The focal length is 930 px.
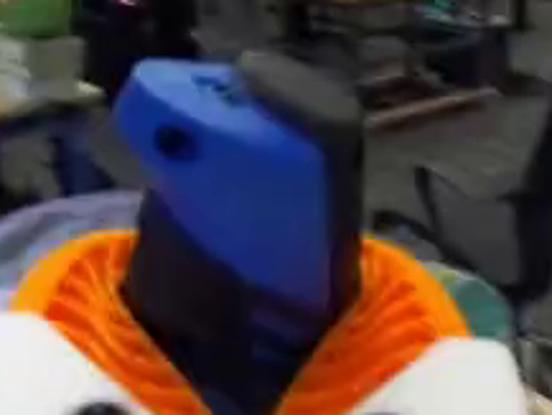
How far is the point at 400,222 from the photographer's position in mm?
2172

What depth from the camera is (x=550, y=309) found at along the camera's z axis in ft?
9.55

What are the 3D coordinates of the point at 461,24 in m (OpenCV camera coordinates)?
(1.013, -1.010, 5.148)

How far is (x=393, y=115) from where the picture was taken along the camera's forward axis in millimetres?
4480

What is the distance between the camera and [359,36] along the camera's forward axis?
4.69 meters

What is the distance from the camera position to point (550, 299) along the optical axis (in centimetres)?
296.6

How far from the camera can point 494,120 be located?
458.9cm

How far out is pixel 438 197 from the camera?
2022mm

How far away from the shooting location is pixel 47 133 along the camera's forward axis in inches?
90.80

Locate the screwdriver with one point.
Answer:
(237,227)
